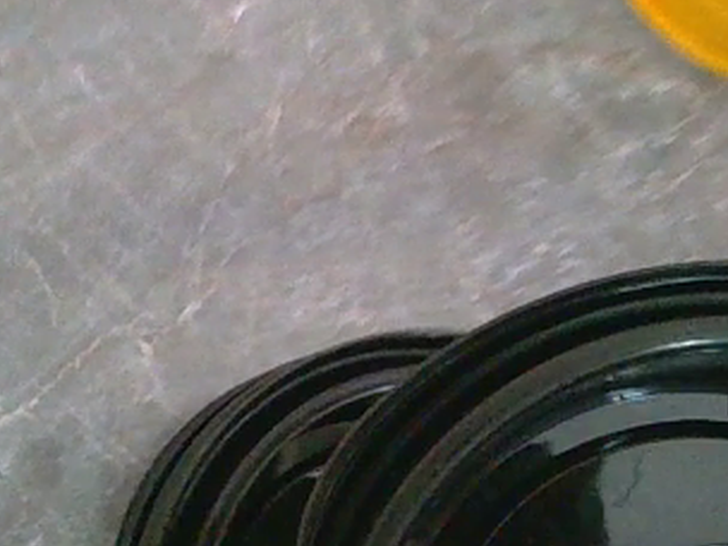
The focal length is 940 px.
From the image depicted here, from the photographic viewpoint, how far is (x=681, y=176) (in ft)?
0.829

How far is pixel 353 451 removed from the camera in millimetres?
90

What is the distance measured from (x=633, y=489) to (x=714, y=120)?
18.4 centimetres

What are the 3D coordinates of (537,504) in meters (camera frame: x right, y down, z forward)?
(0.018, 0.025, 0.100)

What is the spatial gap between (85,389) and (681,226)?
15.6 centimetres

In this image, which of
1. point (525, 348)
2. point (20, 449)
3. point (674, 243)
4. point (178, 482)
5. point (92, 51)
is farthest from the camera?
point (674, 243)

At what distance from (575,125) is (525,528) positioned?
163 mm

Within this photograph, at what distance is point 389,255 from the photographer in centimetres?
22.1

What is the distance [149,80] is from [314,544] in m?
0.147

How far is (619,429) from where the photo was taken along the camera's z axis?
9.9 cm

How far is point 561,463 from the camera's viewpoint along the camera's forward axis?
0.099m

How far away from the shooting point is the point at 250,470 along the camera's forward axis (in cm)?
13.0

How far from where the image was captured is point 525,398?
0.089 meters

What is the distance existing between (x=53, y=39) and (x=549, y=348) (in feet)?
0.511

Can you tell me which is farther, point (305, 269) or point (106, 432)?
point (305, 269)

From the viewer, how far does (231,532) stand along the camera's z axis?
0.128 m

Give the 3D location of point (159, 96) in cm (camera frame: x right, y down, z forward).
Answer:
(-4.6, -3.9, 21.1)

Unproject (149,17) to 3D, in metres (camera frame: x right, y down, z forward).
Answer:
(-0.049, -0.058, 0.214)

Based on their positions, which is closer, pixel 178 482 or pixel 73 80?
pixel 178 482

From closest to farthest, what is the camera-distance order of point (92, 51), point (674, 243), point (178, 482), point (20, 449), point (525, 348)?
point (525, 348) < point (178, 482) < point (20, 449) < point (92, 51) < point (674, 243)

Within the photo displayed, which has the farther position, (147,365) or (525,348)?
(147,365)

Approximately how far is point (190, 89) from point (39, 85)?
0.033 metres

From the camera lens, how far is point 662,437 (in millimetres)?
100
